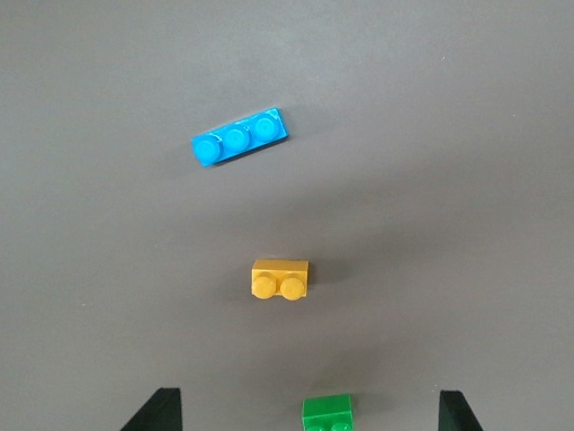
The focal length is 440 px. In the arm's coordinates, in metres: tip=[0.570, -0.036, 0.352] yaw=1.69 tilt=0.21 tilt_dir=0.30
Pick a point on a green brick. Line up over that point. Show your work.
Green brick: at (328, 415)
Where the gripper would land: (318, 198)
Offset right in the picture ≈ 0.003 m
Offset up in the picture ≈ -0.265 m
Picture right, in the arm's axes = (cos(yaw), sin(yaw)) = (cos(1.69), sin(1.69)) = (-0.119, 0.993)
Picture up, in the arm's axes = (-sin(yaw), cos(yaw)) = (-0.993, -0.119)
Move = offset right × picture right + offset up × picture up = 0.003 × (-0.119, 0.993) + (-0.265) × (-0.993, -0.119) = (0.263, 0.035) m
Goal = tip + move = (0.570, -0.036) + (0.263, 0.035) = (0.833, -0.001) m
Distance to move = √(0.263² + 0.035²) = 0.265 m
Lined up before moving (within 0.02 m)? 0.265 ≥ 0.02, so no
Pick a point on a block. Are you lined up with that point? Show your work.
Block: at (250, 134)
Where the gripper would land: (318, 198)
Offset right in the picture ≈ -0.066 m
Offset up in the picture ≈ 0.077 m
Picture right, in the arm's axes = (cos(yaw), sin(yaw)) = (cos(1.69), sin(1.69)) = (-0.119, 0.993)
Picture up, in the arm's axes = (-sin(yaw), cos(yaw)) = (-0.993, -0.119)
Move = offset right × picture right + offset up × picture up = -0.066 × (-0.119, 0.993) + 0.077 × (-0.993, -0.119) = (-0.069, -0.075) m
Goal = tip + move = (0.570, -0.036) + (-0.069, -0.075) = (0.501, -0.111) m
Distance to move = √((-0.069)² + (-0.075)²) = 0.102 m
Lined up (within 0.02 m)? 0.102 ≥ 0.02, so no
